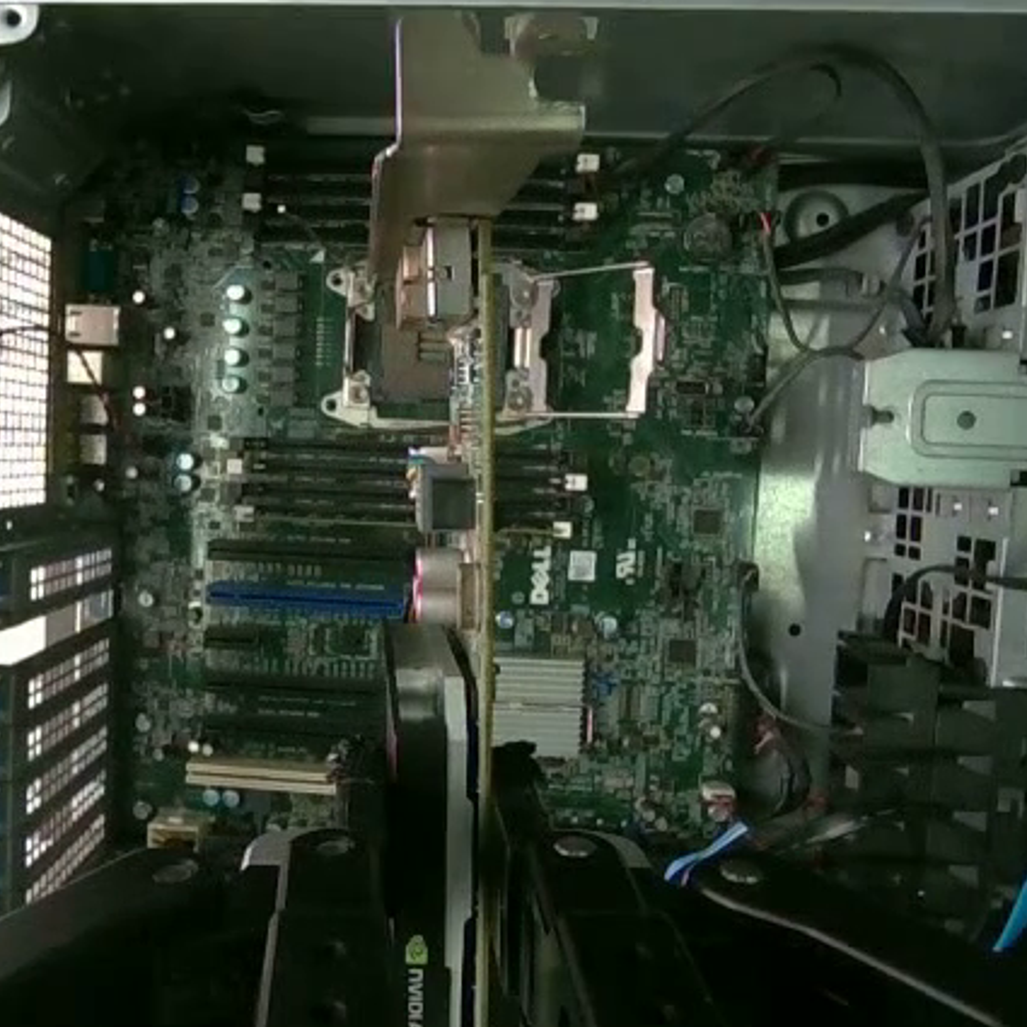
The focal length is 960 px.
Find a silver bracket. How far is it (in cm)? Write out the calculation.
Position in the image: (950, 416)
Opposite edges: (985, 351), (985, 486)
Span in the image = 486 − 351 = 135 px
Real span ≈ 4.8 cm
Distance = focal length × real span ÷ span in the image = 960 × 4.8 ÷ 135 = 34.1 cm
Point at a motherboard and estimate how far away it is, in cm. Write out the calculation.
Position in the image: (515, 470)
Opposite edges: (121, 492), (752, 512)
Span in the image = √((752 − 121)² + (512 − 492)²) = 631 px
Real span ≈ 28.6 cm
Distance = focal length × real span ÷ span in the image = 960 × 28.6 ÷ 631 = 43.5 cm
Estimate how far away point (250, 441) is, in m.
0.425
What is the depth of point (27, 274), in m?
0.379
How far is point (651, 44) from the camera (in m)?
0.305
